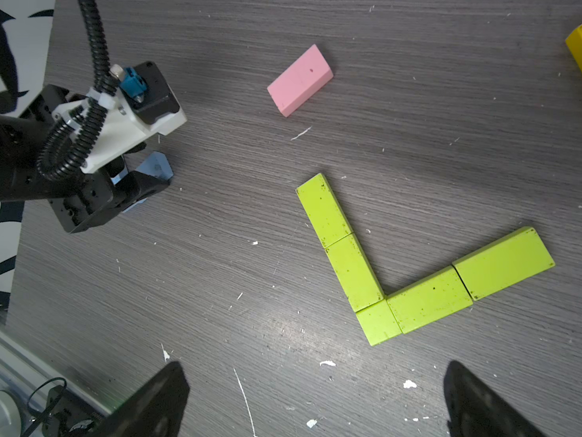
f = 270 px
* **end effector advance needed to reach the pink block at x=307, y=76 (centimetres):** 21.8
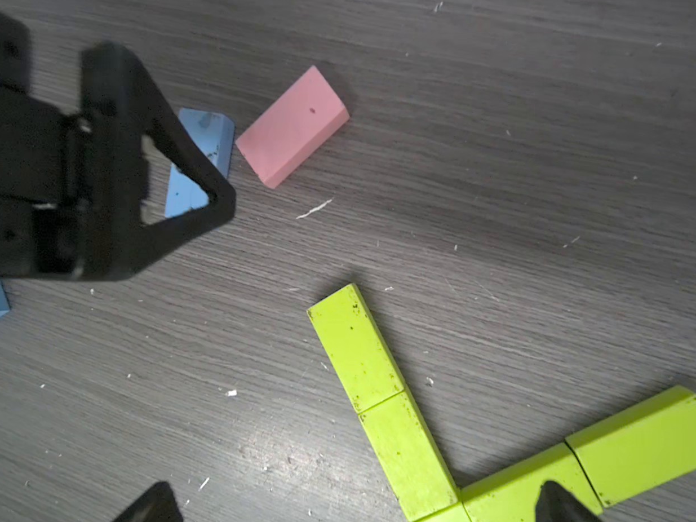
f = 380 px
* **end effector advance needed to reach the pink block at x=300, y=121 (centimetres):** 16.2
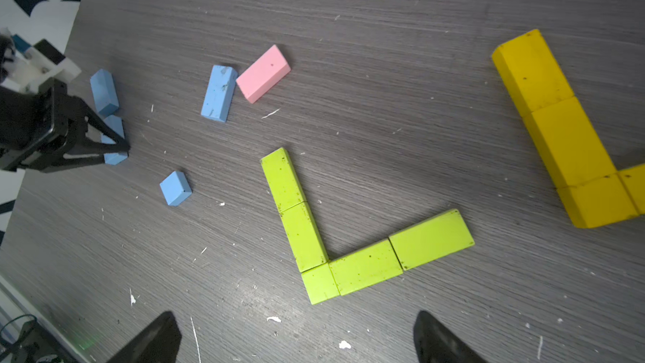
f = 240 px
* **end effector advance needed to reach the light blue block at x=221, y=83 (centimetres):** 25.0
